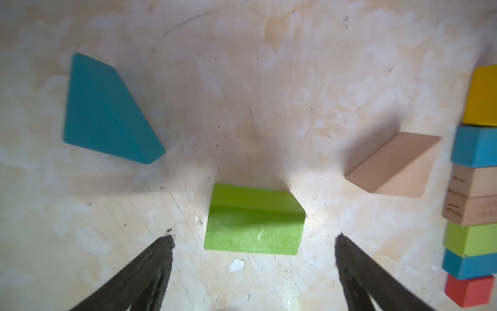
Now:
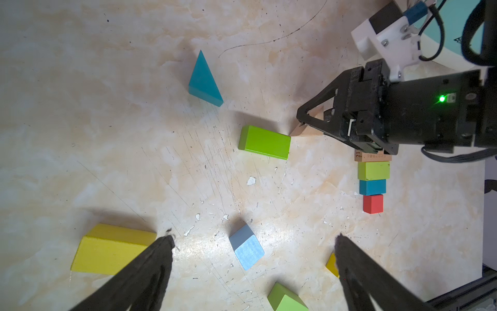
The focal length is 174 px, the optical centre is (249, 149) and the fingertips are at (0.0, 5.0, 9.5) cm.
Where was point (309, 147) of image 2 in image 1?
[350, 202]
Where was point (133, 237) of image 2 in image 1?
out of view
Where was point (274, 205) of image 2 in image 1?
[278, 295]
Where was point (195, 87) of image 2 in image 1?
[77, 143]
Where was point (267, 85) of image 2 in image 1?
[262, 94]
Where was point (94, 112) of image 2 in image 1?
out of view
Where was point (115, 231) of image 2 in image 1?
out of view
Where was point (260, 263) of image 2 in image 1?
out of view
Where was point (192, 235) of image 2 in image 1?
out of view
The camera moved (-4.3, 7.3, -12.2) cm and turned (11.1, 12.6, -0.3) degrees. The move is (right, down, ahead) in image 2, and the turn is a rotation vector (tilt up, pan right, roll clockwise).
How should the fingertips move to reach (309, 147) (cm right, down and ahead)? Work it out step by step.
Same point in image 1: (350, 202)
Lens distortion: small
With the camera's turn undone = (350, 202) rotated by (-11.1, -12.6, 0.3) degrees = (309, 235)
Disparity in y = 235 - 147 = 88 px
Pixels from centre = 235 - 149 = 86 px
Depth = (focal length · move down - pixels from centre · move ahead) / disparity = (174 · 7.3 - 86 · (-12.2)) / 88 = (1270.2 - (-1049.2)) / 88 = 2319.4 / 88 = 26.4 cm
Right of the camera = (x - centre x) · depth / focal length = (309 - 249) · 26.4 / 174 = 9.1 cm
Down from the camera = (y - centre y) · depth / focal length = (147 - 149) · 26.4 / 174 = -0.3 cm
Offset = (right, down, depth) - fingertips = (9.1, -0.3, 26.4) - (0.0, 5.0, 9.5) = (9.1, -5.3, 16.9) cm
Would the fingertips close on that exact spot? no
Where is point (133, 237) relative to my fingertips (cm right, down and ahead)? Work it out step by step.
Same point in image 1: out of view, so can't triangulate
Depth ≈ 17.7 cm
Right of the camera ≈ -11.8 cm
Down from the camera ≈ 8.5 cm
Offset = (right, down, depth) - fingertips = (-11.8, 8.5, 17.7) - (0.0, 5.0, 9.5) = (-11.8, 3.5, 8.2) cm
Would the fingertips close on that exact spot? no
